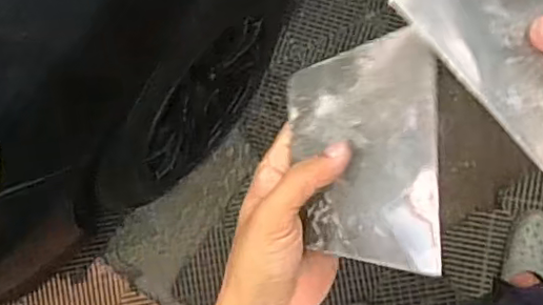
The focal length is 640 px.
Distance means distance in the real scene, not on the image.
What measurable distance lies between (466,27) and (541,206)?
1.19m

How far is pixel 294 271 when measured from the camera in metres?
0.40

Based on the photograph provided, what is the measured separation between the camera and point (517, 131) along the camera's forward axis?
1.102 feet

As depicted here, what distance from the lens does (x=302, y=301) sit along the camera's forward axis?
1.376 feet

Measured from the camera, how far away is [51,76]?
848 mm

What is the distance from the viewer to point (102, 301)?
4.948 ft

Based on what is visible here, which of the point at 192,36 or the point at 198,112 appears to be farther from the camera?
the point at 198,112

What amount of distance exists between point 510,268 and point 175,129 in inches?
31.02

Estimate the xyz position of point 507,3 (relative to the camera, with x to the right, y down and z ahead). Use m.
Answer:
(0.132, -0.083, 0.358)

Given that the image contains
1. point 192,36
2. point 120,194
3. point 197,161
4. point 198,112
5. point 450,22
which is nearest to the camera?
point 450,22

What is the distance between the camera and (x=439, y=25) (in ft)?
1.12

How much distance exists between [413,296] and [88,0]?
3.221ft

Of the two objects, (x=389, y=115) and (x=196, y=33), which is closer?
(x=389, y=115)

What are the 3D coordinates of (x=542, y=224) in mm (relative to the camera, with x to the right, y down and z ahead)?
(591, 158, 1388)

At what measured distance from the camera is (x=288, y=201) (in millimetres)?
379

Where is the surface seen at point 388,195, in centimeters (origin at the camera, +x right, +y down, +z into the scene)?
(7.0, 2.5, 37.7)

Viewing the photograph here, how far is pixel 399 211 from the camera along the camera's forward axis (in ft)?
1.22

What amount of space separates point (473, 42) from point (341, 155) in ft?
0.32

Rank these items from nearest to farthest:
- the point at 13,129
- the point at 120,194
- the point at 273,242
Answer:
the point at 273,242 → the point at 13,129 → the point at 120,194

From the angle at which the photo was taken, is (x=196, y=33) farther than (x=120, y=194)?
No

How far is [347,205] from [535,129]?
11.6 cm

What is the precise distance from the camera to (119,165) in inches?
43.42

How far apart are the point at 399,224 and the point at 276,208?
7.3cm
